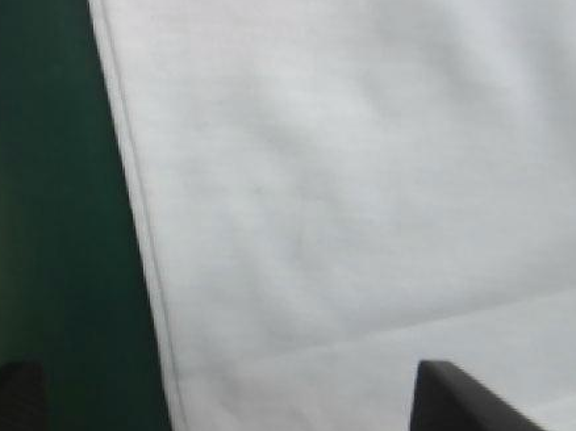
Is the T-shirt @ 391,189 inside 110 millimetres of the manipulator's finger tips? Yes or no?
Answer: yes
